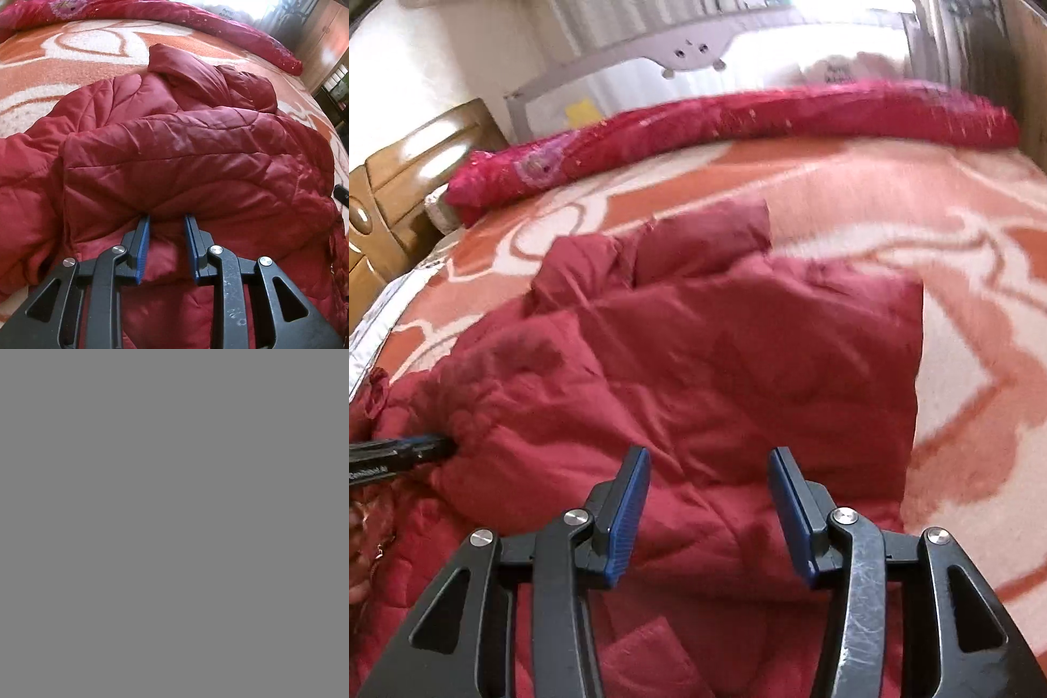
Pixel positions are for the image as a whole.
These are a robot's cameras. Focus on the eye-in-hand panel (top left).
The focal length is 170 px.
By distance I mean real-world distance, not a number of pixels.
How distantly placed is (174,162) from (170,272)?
70mm

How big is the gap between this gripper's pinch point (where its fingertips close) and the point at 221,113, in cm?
10.1

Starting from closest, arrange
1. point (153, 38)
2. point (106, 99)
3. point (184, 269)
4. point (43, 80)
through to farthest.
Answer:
point (184, 269) → point (106, 99) → point (43, 80) → point (153, 38)

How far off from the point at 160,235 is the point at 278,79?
74.9cm

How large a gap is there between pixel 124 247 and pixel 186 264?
0.148ft

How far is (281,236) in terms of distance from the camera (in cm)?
11.5

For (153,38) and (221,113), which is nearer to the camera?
(221,113)

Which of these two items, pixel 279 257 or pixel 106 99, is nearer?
pixel 279 257

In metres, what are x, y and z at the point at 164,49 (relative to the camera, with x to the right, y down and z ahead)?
(-0.013, -0.203, 0.212)

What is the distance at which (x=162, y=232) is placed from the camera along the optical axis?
0.356 feet

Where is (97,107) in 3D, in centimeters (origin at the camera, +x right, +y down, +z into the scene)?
(-7.9, -7.0, 14.7)

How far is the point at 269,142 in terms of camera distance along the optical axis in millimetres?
140

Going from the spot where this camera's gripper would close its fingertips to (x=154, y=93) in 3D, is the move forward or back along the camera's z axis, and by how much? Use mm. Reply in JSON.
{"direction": "forward", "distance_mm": 47}

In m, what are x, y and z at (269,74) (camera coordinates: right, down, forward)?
(0.371, -0.383, 0.477)

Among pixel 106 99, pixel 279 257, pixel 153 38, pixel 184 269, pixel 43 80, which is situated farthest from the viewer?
pixel 153 38

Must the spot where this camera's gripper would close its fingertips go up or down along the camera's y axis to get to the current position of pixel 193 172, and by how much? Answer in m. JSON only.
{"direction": "up", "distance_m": 0.037}

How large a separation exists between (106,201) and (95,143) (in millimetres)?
39

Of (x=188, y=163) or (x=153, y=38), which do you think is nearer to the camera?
(x=188, y=163)

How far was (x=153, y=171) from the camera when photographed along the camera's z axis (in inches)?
4.03

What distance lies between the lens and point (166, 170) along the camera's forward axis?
104 mm

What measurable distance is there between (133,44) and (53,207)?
0.40 metres

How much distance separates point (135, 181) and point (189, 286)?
0.268 ft

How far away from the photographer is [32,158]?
93 millimetres

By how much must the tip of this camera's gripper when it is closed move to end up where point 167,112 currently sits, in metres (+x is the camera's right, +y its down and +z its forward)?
(-0.001, -0.102, 0.038)

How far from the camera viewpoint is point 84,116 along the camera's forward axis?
13.7cm

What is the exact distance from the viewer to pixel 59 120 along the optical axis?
0.13 m

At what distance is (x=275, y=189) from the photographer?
122 mm
